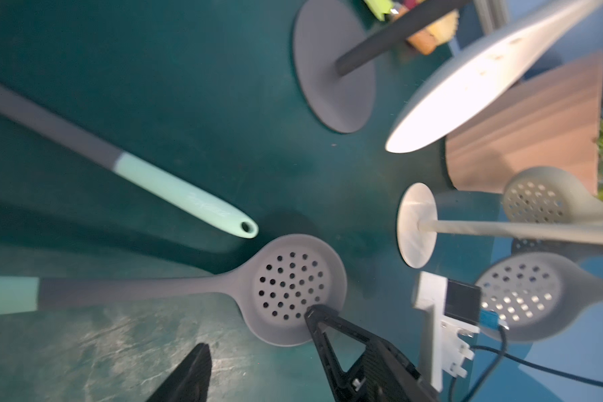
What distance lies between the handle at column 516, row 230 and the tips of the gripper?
36.1 centimetres
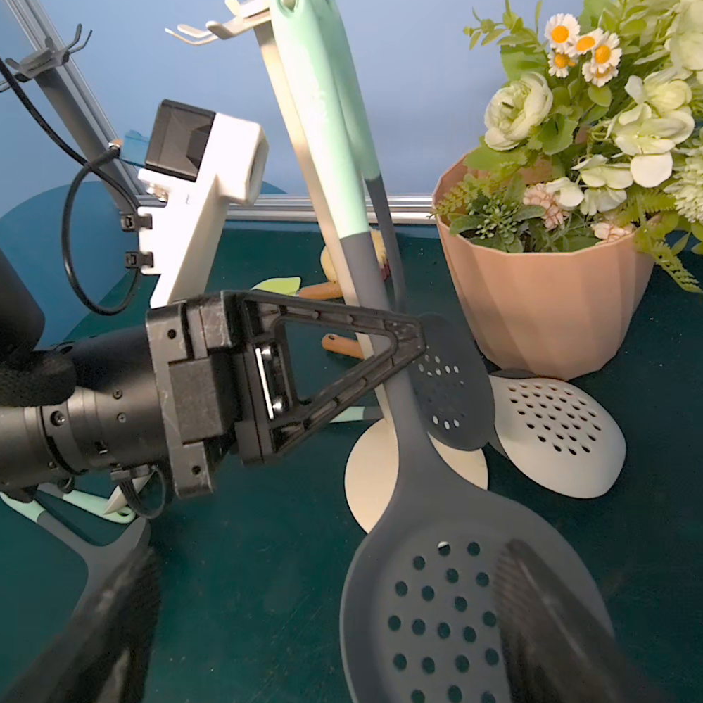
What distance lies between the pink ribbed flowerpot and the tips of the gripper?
37.5 centimetres
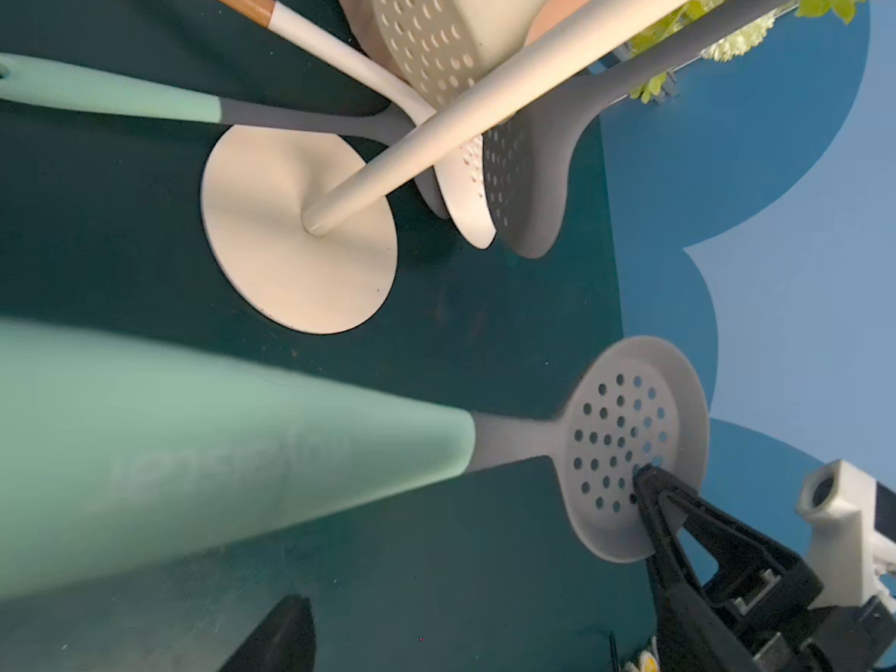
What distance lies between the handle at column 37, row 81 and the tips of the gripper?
28.9 centimetres
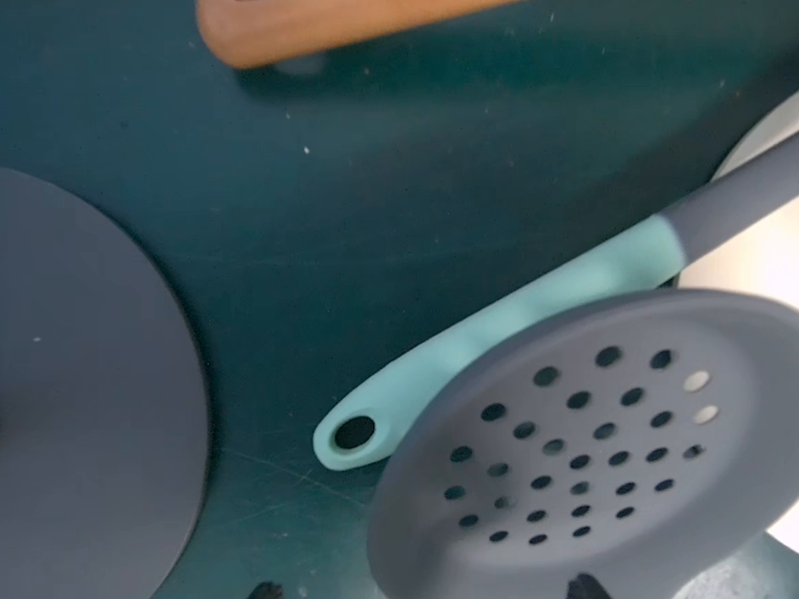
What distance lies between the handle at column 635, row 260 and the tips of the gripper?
8.6 centimetres
